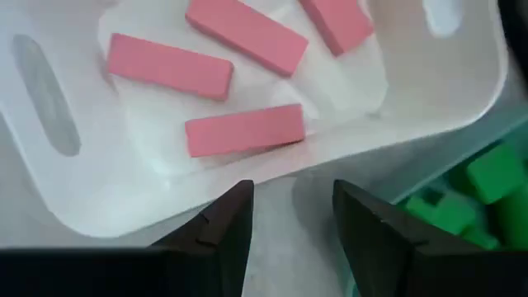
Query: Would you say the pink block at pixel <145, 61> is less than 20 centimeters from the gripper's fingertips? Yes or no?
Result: yes
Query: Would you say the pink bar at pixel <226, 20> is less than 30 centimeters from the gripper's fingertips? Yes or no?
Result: yes
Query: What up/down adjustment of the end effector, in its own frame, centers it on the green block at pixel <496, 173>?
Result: 2.3 centimeters down
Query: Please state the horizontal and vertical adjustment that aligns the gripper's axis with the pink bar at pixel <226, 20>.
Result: 3.4 centimeters left and 7.3 centimeters up
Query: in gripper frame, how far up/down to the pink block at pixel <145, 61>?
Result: 4.9 centimeters up
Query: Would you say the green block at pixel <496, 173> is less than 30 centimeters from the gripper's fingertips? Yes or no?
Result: yes
